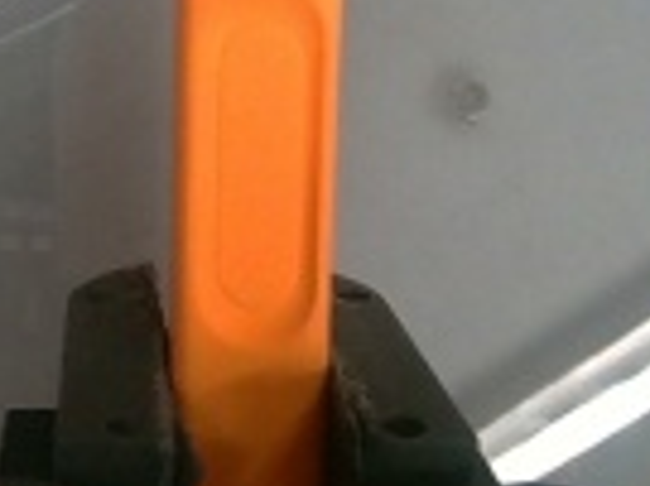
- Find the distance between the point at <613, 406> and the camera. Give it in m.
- about 0.19 meters
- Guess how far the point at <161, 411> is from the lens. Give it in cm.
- about 8 centimeters
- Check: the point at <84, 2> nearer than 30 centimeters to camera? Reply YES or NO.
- YES
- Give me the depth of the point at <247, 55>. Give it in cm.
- about 8 centimeters
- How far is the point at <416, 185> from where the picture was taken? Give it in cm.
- about 18 centimeters
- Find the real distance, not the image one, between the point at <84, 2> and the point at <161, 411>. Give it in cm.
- about 10 centimeters
